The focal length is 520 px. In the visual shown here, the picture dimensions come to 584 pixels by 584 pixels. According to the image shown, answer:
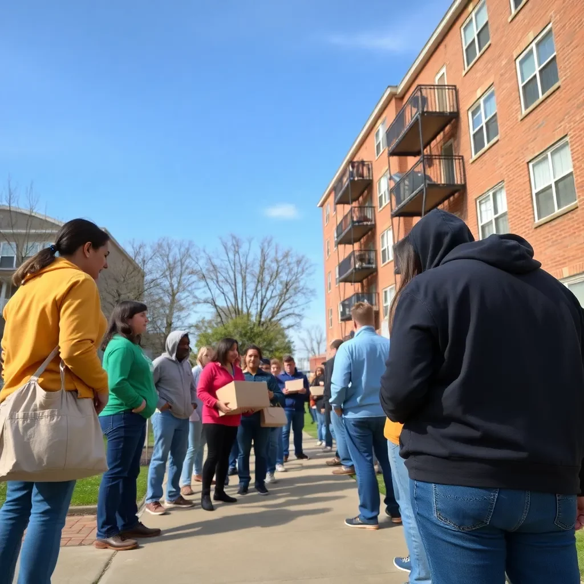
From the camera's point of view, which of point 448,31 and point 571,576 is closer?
point 571,576

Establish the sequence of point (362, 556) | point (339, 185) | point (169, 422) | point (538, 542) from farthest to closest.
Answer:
point (339, 185), point (169, 422), point (362, 556), point (538, 542)

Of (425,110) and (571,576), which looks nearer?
(571,576)

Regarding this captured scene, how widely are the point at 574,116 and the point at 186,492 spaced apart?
40.7 ft

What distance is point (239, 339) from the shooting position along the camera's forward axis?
104ft

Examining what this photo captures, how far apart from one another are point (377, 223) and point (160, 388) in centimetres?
2499

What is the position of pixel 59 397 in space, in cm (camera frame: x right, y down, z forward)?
(-124, 56, 278)

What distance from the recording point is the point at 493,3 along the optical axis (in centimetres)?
1673

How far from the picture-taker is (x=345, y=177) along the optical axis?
3170cm

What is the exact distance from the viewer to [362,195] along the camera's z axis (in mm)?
32469

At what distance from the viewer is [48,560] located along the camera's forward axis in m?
2.68

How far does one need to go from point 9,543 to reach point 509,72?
17.3 metres

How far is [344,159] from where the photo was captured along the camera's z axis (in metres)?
35.0

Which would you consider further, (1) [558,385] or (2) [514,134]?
(2) [514,134]

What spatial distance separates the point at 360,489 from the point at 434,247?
3.89 m

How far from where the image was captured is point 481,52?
1739cm

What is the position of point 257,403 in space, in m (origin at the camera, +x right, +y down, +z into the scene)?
(-0.44, 1.42, 6.62)

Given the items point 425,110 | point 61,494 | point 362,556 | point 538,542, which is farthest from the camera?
point 425,110

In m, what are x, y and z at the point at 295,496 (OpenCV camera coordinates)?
(0.04, 2.74, 6.97)

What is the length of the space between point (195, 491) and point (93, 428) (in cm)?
522

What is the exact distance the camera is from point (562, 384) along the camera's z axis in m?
1.75

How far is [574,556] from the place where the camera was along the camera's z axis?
175cm

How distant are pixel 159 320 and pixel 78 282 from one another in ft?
115
